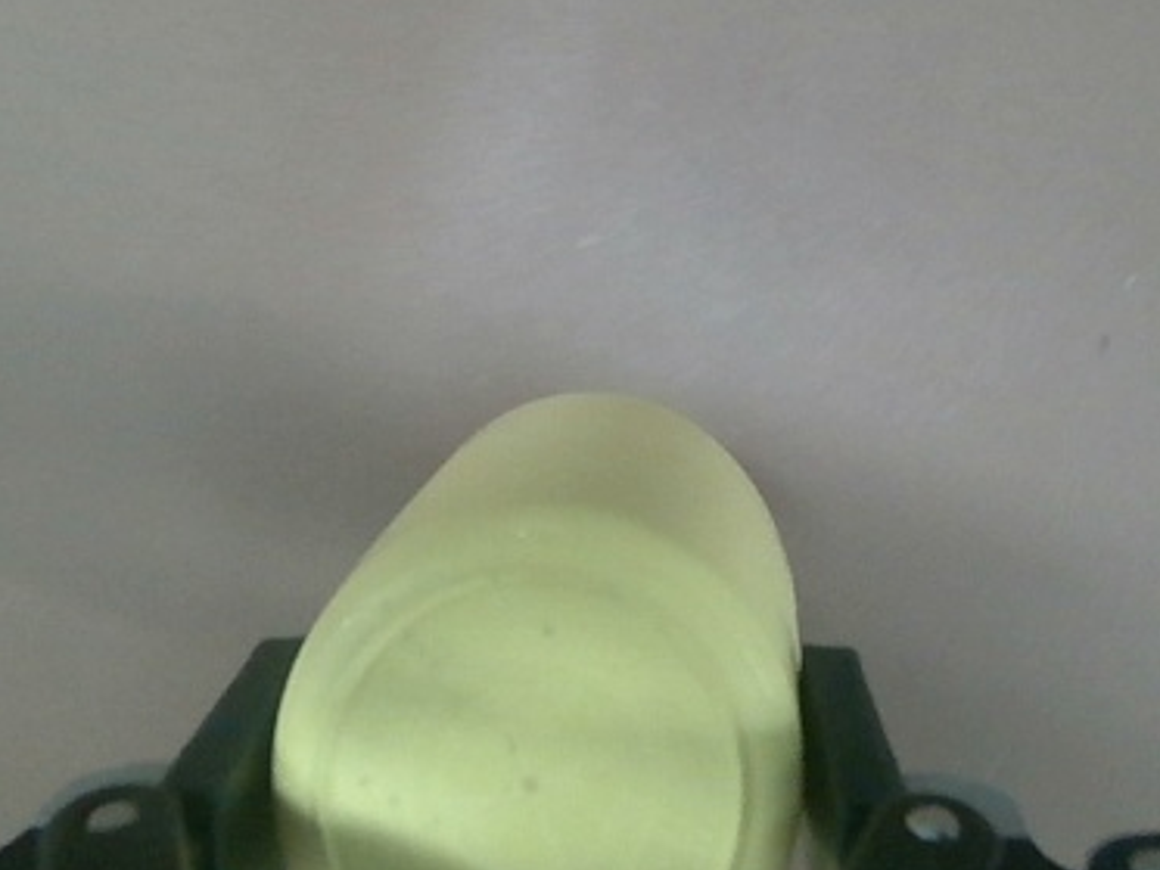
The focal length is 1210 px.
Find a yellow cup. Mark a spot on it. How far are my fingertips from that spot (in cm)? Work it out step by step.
Where the fingertips would meet: at (566, 703), depth ≈ 16.4 cm
Yellow cup: at (536, 759), depth ≈ 11.8 cm
Ahead = object depth - fingertip depth = 11.8 - 16.4 = -4.6 cm
Right of the fingertips ≈ 0.0 cm
Down from the fingertips ≈ -1.1 cm
Distance = sqrt(ahead^2 + right^2 + down^2) = sqrt((-4.6)^2 + 0.0^2 + (-1.1)^2) = 4.7 cm
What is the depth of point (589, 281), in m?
0.290
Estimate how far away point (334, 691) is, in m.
0.120
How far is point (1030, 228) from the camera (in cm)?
29.0
